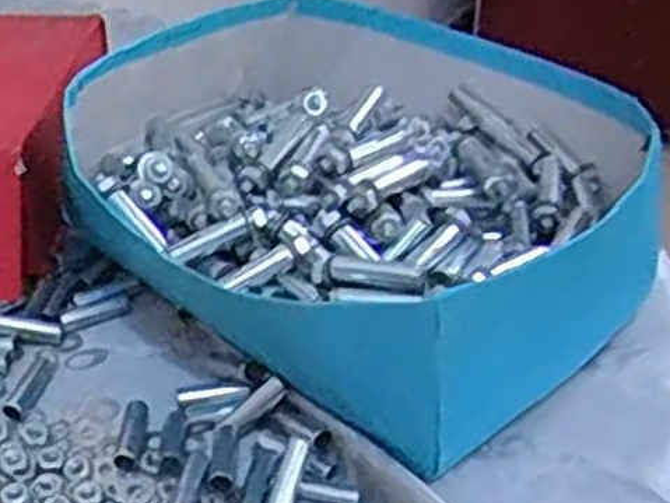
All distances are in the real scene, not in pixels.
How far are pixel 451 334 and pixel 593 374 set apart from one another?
13.1 cm

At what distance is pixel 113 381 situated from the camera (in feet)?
1.66

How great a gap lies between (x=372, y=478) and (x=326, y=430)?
31 mm

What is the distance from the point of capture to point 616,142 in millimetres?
562

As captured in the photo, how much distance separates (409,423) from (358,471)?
3.1cm

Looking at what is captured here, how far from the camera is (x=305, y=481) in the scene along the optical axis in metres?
0.45

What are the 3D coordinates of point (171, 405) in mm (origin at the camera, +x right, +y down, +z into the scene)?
(-81, 76, 489)

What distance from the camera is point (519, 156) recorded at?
580mm

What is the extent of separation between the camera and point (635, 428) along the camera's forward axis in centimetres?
49.2

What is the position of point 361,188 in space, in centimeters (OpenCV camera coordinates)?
(1.0, -2.8, 49.0)

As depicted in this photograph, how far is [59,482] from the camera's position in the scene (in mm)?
443

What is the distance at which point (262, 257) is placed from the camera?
474 mm

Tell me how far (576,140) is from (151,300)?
24.4 cm

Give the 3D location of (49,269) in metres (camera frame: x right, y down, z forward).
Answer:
(-0.161, 0.010, 0.558)

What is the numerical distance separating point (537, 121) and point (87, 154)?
0.25m

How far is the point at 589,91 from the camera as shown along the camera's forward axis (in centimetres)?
57.9

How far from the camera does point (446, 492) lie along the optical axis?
45.1cm
